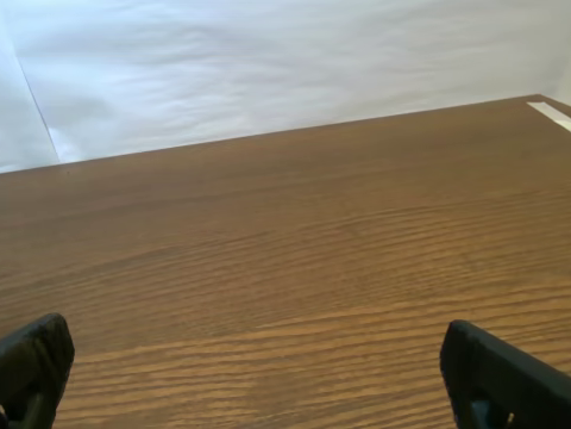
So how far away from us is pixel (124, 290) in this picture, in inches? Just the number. 13.7
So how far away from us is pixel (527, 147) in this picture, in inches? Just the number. 21.3
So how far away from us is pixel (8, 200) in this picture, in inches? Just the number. 19.6
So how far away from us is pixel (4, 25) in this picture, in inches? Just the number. 18.6
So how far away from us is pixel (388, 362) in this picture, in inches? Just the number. 11.0
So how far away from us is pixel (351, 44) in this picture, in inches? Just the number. 22.8
